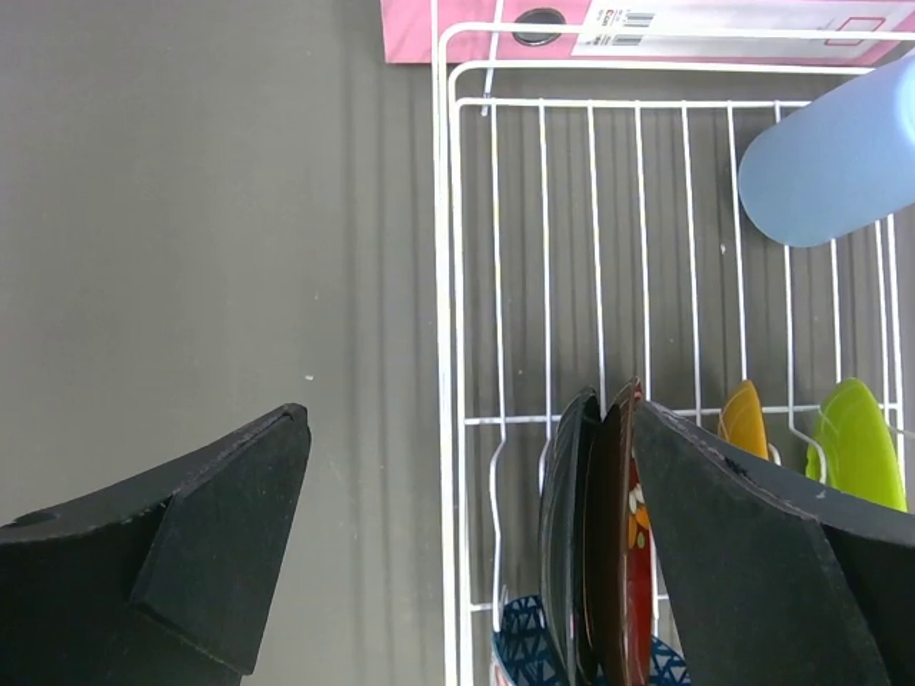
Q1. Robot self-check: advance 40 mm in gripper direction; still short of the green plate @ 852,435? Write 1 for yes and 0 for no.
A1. 1

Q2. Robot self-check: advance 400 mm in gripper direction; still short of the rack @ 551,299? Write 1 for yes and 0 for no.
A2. 0

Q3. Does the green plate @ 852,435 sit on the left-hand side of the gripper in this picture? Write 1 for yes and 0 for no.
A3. 0

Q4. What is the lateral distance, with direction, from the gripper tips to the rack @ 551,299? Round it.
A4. Right: 2 in.

